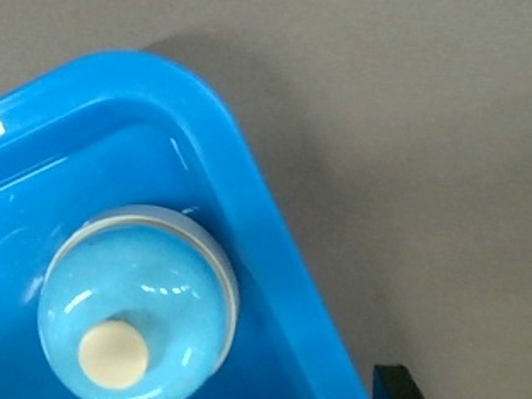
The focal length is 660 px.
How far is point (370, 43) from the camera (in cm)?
20.9
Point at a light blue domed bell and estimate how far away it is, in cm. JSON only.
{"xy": [137, 309], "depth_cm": 18.8}
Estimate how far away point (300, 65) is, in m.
0.213
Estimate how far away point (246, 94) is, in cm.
21.6
